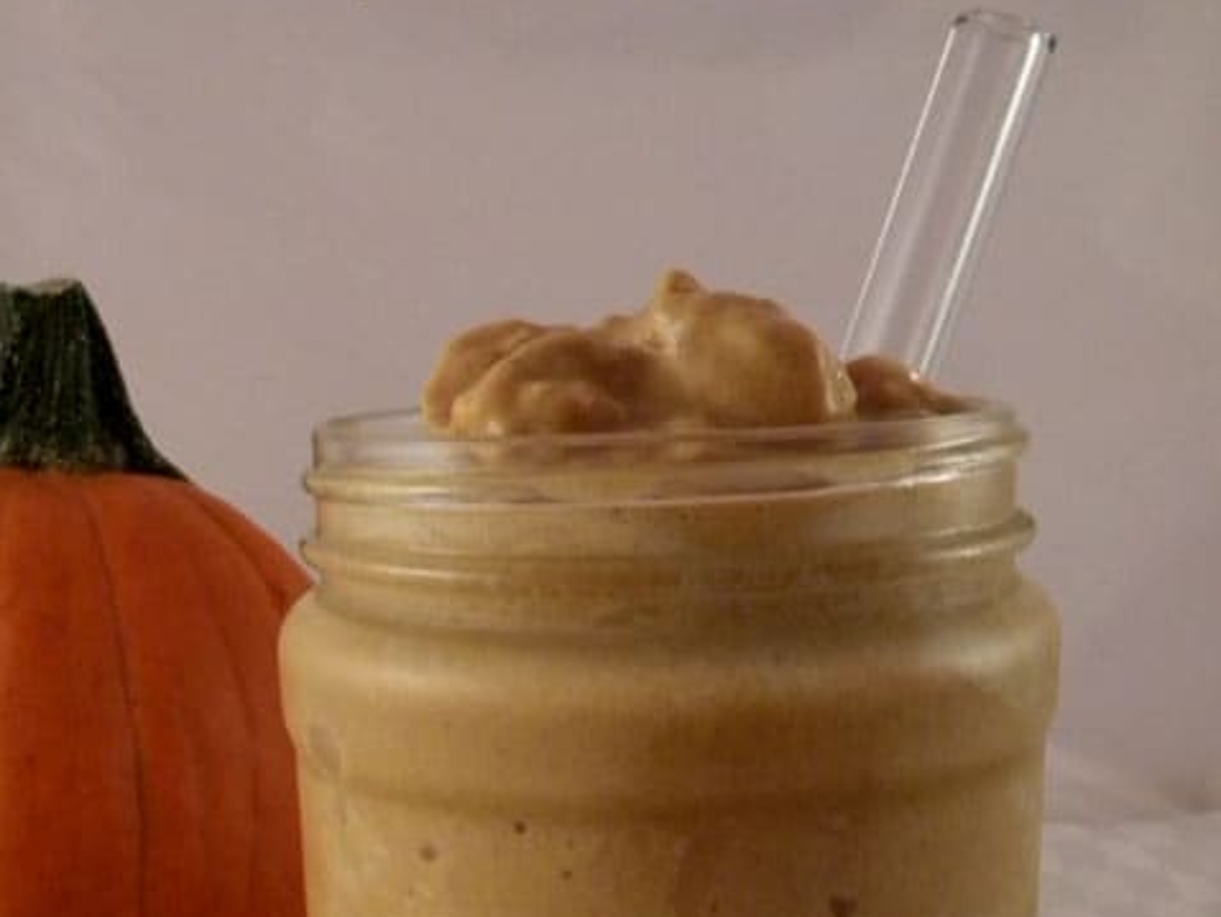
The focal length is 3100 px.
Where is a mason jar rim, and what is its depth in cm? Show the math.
Location: (655, 455)
Opposite edges: (312, 466), (1023, 445)
Size in pixels = sqrt((1023 - 312)**2 + (466 - 445)**2) = 711 px
Physical size ~ 7.2 cm
Distance = focal length * physical size / size in pixels = 3100 * 7.2 / 711 = 31.4 cm
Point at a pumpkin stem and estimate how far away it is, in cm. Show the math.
Location: (54, 392)
Opposite edges: (8, 284), (88, 468)
Size in pixels = sqrt((88 - 8)**2 + (468 - 284)**2) = 201 px
Physical size ~ 3.3 cm
Distance = focal length * physical size / size in pixels = 3100 * 3.3 / 201 = 50.9 cm
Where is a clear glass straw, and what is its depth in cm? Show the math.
Location: (948, 187)
Opposite edges: (890, 353), (1010, 16)
Size in pixels = sqrt((1010 - 890)**2 + (353 - 16)**2) = 358 px
Physical size ~ 4.4 cm
Distance = focal length * physical size / size in pixels = 3100 * 4.4 / 358 = 38.1 cm
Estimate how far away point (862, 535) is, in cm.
31.7
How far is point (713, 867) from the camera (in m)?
0.318
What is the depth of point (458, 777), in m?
0.322
